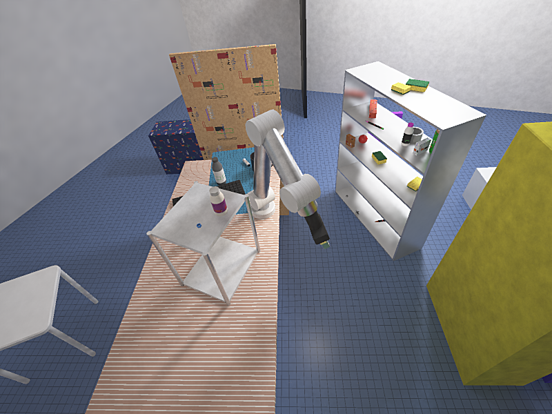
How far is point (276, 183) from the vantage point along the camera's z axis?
58.45 inches

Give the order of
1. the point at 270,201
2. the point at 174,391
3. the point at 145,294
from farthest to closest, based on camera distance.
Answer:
the point at 270,201, the point at 145,294, the point at 174,391

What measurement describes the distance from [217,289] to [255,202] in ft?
1.29

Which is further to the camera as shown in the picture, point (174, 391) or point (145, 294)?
point (145, 294)

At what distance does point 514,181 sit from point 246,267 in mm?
1090

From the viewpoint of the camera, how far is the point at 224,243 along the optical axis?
1.22m

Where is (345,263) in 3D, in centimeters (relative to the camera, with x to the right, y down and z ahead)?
(50.9, 41.8, 209.1)

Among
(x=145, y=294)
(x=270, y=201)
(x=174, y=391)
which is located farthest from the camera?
(x=270, y=201)

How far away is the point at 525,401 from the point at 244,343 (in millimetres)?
1560

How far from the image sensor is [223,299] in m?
1.05

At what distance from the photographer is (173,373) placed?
0.90 metres

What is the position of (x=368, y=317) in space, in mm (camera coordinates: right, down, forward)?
(590, 700, 1810)

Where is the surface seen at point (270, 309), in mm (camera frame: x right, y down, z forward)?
(-21, 366, 1017)

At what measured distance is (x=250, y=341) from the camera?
37.24 inches

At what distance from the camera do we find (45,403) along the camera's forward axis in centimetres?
163.2

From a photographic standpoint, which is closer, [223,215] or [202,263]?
[223,215]

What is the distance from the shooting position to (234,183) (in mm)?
1487

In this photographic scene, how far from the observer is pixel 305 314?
1858mm

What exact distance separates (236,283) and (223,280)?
0.179ft

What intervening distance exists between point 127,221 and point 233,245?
70.85 inches

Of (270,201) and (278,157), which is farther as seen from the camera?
(270,201)

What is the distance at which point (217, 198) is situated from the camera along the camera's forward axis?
2.811ft

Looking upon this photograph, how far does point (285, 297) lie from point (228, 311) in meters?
0.99
